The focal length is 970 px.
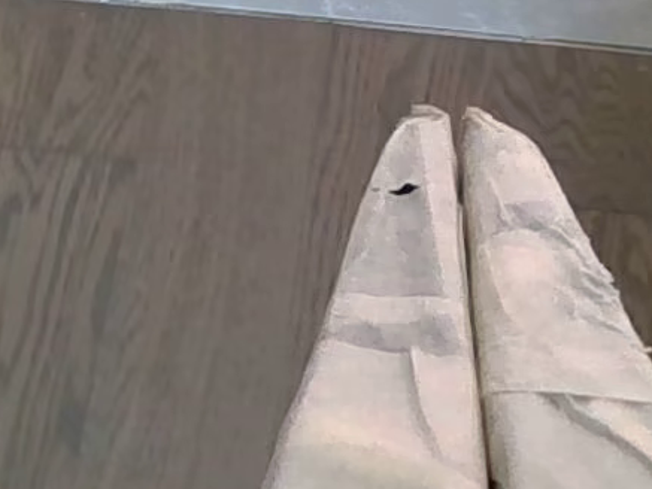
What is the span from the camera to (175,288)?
0.717m

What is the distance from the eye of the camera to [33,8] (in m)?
0.787

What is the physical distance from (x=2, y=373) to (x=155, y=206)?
161 mm

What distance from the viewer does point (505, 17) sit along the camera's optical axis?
0.768 meters

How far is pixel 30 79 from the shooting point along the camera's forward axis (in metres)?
0.768

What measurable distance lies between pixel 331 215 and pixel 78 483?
25.9cm

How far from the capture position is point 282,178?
2.422ft

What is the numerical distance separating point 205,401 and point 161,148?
19.7cm

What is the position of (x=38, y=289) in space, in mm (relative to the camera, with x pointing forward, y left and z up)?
(720, 211, -32)

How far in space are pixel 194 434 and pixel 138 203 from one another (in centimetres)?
17.8

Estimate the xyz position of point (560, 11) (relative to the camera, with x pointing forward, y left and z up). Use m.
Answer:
(0.768, -0.189, 0.189)

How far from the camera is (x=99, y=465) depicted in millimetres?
684

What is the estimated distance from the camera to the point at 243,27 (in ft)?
2.542

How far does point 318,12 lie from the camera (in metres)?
0.777

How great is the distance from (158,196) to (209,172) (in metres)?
0.042

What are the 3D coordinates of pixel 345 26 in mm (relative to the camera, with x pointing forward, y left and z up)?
(772, -15, 177)

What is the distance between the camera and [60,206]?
2.419 ft
